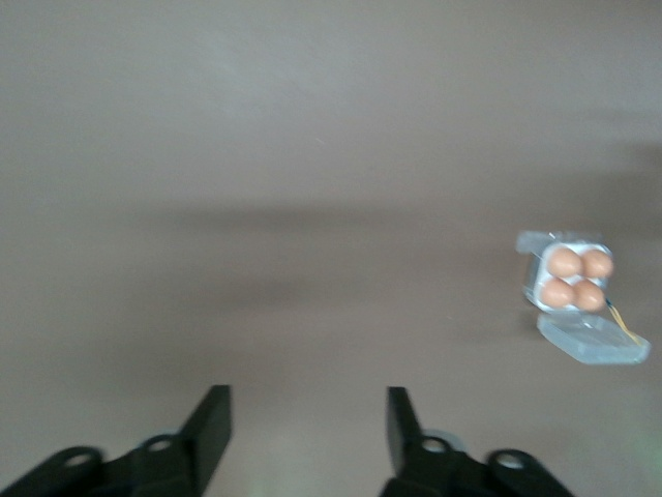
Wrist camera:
Operator: What's the depth of the box at x=533, y=278 in this frame?
(1) 11.2 in
(2) 22.3 in
Robot: (2)
Operator: What's the depth of the surface at x=590, y=36 in this frame?
(1) 19.6 in
(2) 5.0 in
(3) 9.9 in
Robot: (1)
Operator: Tell me the distance between the camera and the surface at x=2, y=315.
(1) 62.8 in
(2) 19.3 in
(3) 113.3 in
(4) 34.8 in
Robot: (2)
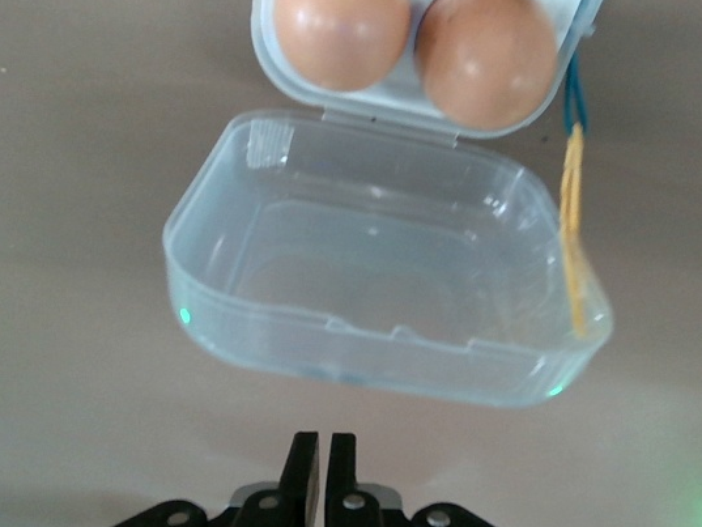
Operator: What's the depth of the surface at x=12, y=222 in this frame?
(1) 10.2 in
(2) 22.2 in
Robot: (1)
Operator: What's the depth of the surface at x=311, y=390 in this frame?
(1) 13.0 in
(2) 6.1 in
Robot: (1)
Operator: Tell me the distance between the camera and the surface at x=215, y=164.
(1) 6.0 in
(2) 12.7 in
Robot: (1)
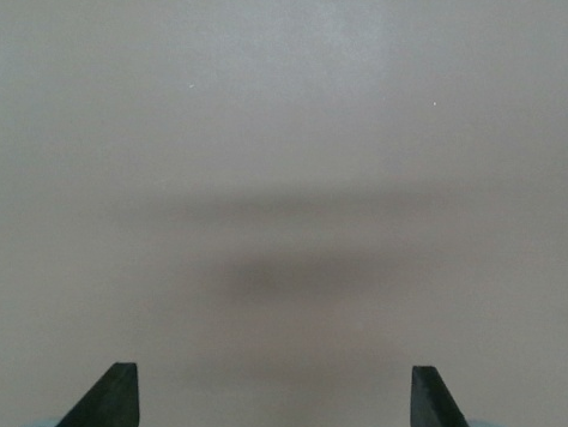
Operator: What's the depth of the table at x=275, y=410 in this frame?
(1) 51.4 in
(2) 24.2 in
Robot: (2)
Operator: What's the depth of the surface at x=68, y=223 in this frame?
(1) 10.8 in
(2) 22.3 in
Robot: (2)
Operator: Tell me the distance between the camera and the surface at x=550, y=228.
(1) 21.4 in
(2) 34.6 in
Robot: (1)
